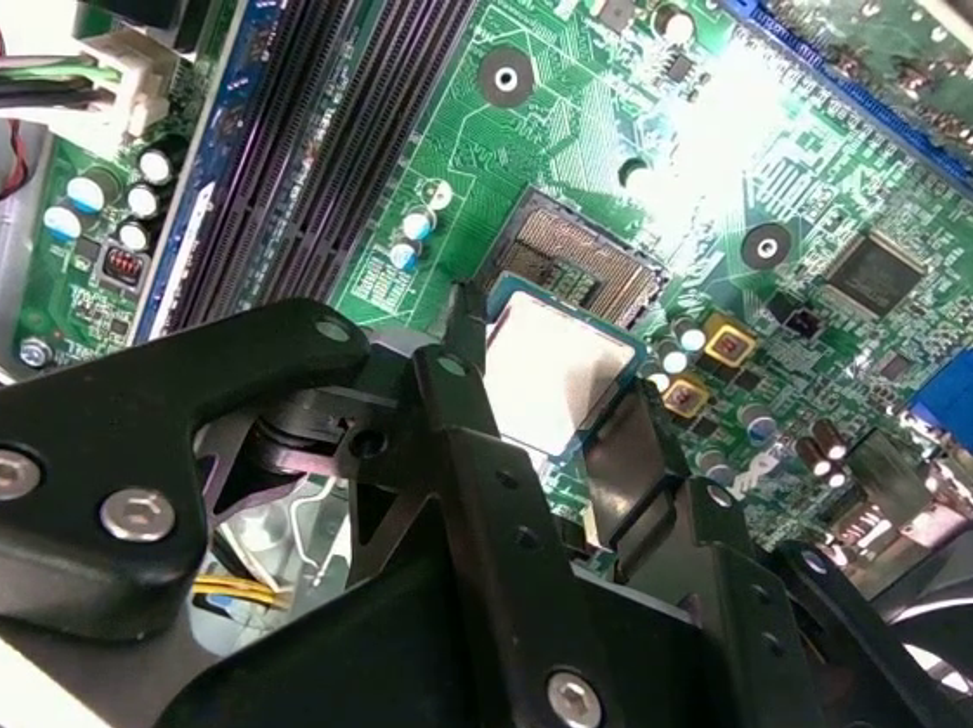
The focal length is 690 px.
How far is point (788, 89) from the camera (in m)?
0.15
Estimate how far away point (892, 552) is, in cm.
20.7
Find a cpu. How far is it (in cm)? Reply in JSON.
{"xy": [554, 368], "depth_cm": 15.0}
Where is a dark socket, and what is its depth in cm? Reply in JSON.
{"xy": [576, 260], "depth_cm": 16.8}
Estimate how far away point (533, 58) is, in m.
0.14
